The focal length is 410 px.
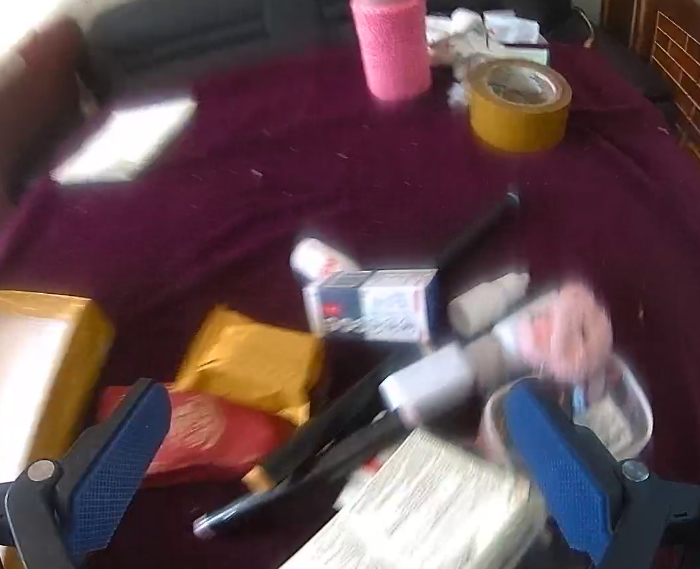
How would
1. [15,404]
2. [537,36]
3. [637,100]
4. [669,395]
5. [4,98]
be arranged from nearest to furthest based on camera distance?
[669,395], [15,404], [637,100], [537,36], [4,98]

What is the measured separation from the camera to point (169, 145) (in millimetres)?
472

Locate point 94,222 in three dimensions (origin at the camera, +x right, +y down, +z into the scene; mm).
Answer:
(-298, -70, 407)

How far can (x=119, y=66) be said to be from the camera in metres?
1.238

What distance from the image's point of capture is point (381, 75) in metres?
0.415

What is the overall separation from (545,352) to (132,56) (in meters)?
1.642

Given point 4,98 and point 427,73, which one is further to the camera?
point 4,98

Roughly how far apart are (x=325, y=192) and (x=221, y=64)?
1.094m

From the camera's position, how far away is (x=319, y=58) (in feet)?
1.776

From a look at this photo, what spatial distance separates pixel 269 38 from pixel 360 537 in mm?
1390

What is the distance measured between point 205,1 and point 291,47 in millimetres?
378

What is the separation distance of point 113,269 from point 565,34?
1332 millimetres

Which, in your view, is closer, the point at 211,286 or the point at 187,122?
the point at 211,286

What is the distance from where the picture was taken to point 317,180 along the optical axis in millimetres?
371

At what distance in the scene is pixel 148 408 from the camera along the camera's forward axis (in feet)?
0.305

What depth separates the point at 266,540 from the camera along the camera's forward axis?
19.6cm

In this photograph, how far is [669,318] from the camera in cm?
22.4

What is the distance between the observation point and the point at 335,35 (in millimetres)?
1154

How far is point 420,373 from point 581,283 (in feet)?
0.476

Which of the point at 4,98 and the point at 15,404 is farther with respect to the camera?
the point at 4,98

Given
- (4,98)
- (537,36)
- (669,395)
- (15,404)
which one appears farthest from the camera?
(4,98)

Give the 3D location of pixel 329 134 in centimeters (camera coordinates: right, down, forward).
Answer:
(-2.2, -15.8, 41.3)

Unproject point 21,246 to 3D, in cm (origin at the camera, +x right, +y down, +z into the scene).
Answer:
(-42.8, -4.4, 40.7)
